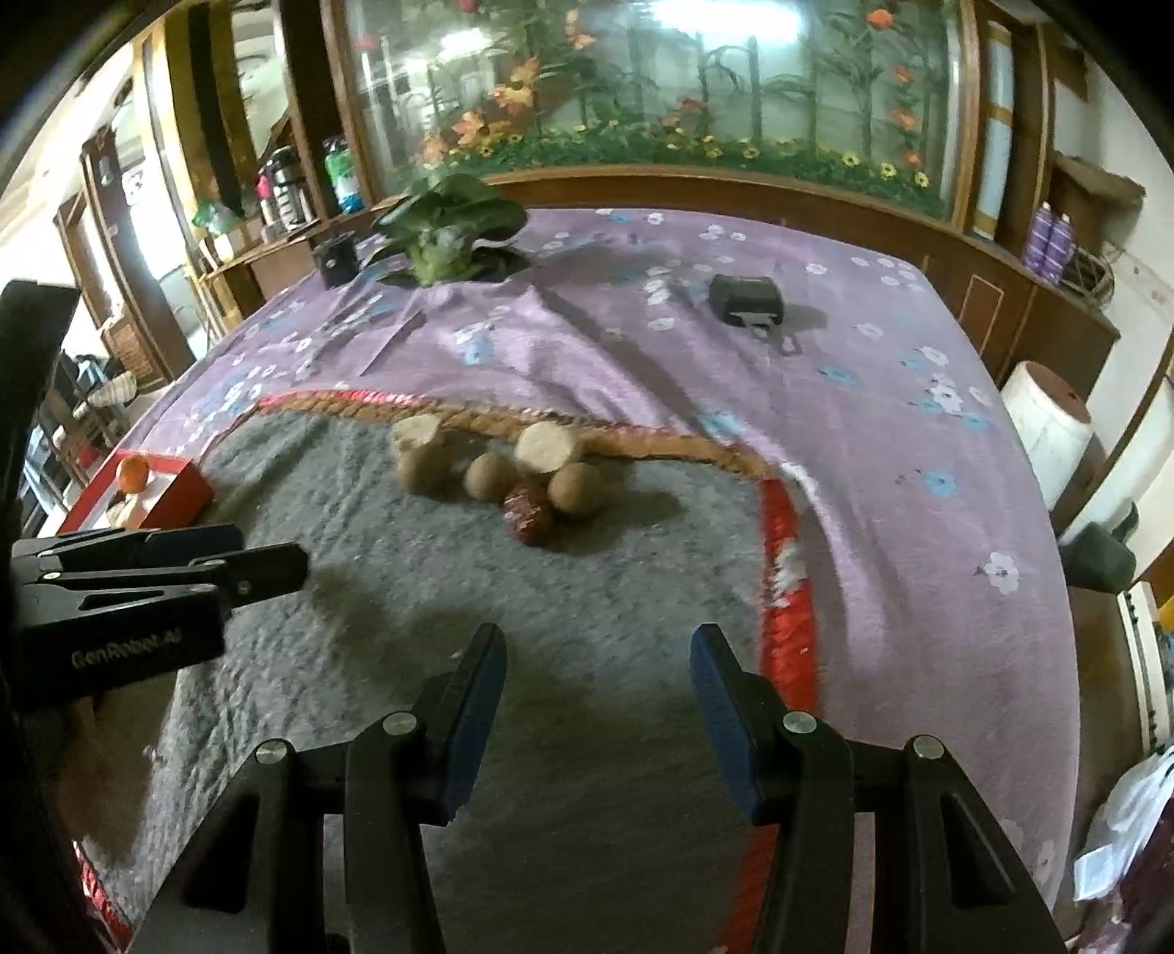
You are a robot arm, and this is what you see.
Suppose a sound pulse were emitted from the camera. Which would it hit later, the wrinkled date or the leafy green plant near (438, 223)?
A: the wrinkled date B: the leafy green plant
B
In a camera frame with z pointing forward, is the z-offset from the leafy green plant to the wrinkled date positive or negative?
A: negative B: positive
A
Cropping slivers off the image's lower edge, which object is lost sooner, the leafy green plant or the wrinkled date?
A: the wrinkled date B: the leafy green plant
A
